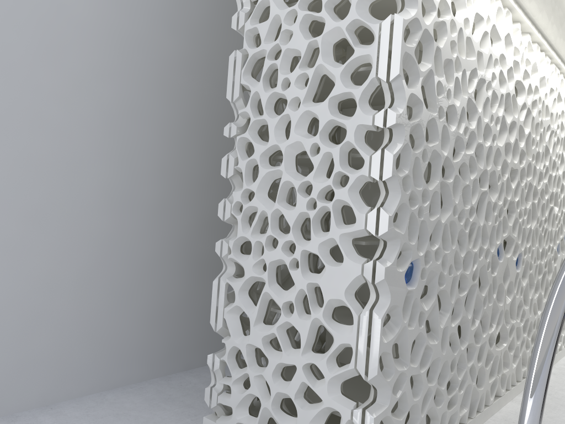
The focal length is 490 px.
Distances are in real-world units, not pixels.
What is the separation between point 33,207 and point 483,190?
310 centimetres

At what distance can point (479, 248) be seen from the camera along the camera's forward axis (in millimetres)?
3506

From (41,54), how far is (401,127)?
2.47 metres

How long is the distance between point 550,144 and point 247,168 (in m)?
3.42

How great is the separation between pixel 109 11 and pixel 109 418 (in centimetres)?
293

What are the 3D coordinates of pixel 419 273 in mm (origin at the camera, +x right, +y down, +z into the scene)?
(762, 343, 2729)

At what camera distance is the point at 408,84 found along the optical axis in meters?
2.60

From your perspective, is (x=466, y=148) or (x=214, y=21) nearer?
(x=466, y=148)

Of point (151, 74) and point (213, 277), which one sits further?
point (213, 277)

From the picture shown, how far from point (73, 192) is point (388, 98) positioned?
233 cm

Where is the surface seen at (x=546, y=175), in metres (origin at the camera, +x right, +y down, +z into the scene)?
(2.60, -0.36, 4.81)

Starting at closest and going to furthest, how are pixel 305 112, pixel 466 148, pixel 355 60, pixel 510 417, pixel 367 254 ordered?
1. pixel 355 60
2. pixel 305 112
3. pixel 466 148
4. pixel 367 254
5. pixel 510 417

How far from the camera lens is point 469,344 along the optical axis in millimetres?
3459

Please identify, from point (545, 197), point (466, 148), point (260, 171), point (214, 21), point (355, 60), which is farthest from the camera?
point (545, 197)

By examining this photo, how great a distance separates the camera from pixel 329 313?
2.67 metres

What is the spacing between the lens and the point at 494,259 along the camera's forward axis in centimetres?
376

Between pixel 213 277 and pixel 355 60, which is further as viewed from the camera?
pixel 213 277

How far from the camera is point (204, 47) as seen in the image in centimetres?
436

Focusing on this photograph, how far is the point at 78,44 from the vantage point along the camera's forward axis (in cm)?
350

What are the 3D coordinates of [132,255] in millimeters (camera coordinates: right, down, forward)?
(-1206, 352, 3925)

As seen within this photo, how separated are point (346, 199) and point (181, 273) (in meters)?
2.20

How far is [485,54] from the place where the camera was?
3.31 m

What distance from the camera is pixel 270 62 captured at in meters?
2.99
